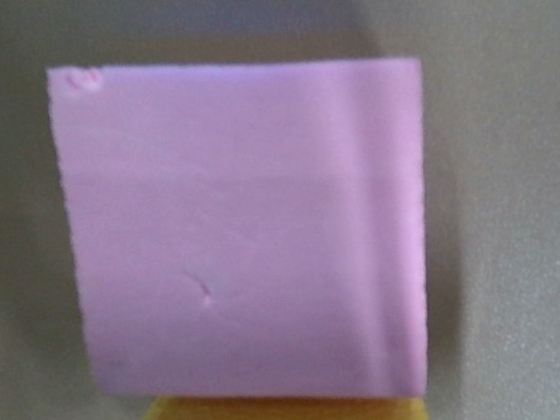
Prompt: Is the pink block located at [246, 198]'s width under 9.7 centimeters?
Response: yes

